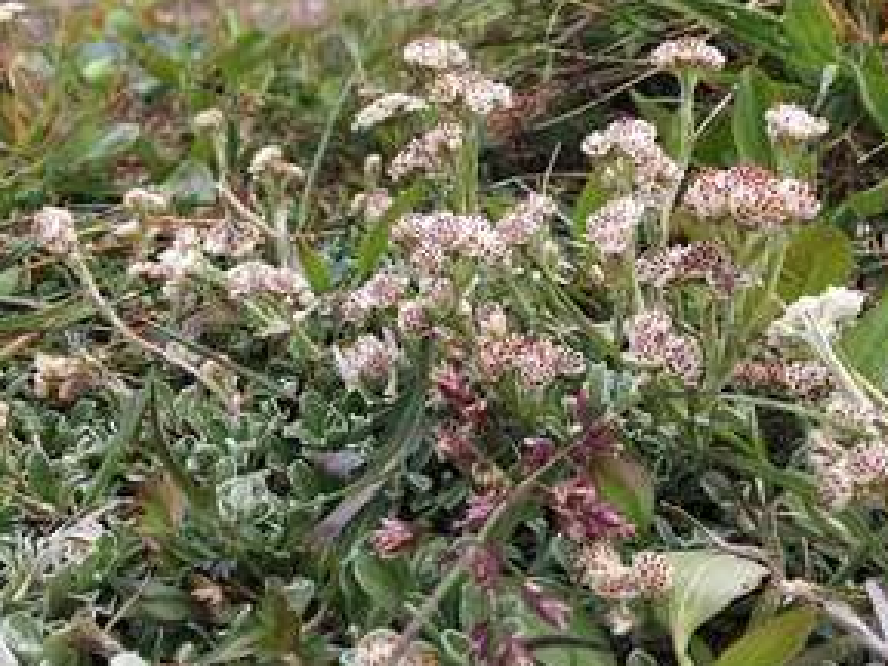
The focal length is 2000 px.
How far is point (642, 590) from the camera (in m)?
0.318
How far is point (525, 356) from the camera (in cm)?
35.0
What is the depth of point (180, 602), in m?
0.344
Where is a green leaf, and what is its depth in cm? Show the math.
Location: (704, 593)
Endpoints: (673, 642), (732, 556)
Size in the image = √((732 - 673)² + (642 - 556)²) = 104 px
True size ≈ 1.7 cm
Depth = focal length × true size / size in the image = 2000 × 1.7 / 104 = 32.7 cm
